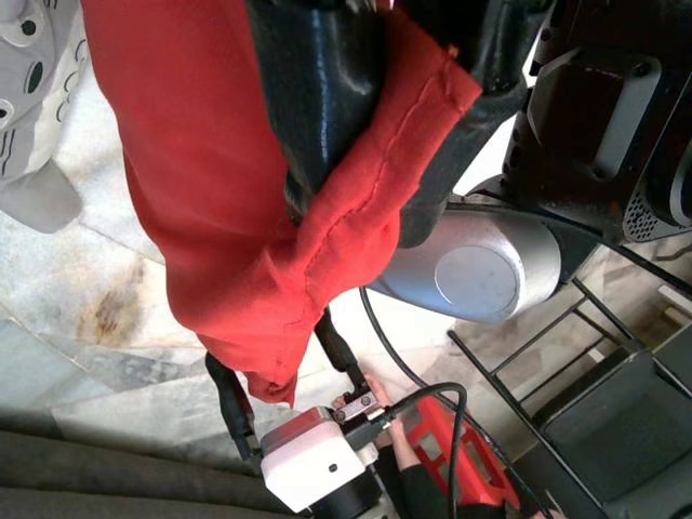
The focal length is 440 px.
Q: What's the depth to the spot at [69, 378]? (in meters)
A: 1.059 m
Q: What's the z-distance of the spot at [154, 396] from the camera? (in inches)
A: 47.8 in
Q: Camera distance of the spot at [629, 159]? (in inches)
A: 8.7 in
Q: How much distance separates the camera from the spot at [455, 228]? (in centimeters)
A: 30.4 cm
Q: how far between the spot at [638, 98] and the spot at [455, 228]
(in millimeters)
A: 128 mm
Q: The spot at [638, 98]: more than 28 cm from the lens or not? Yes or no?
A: No
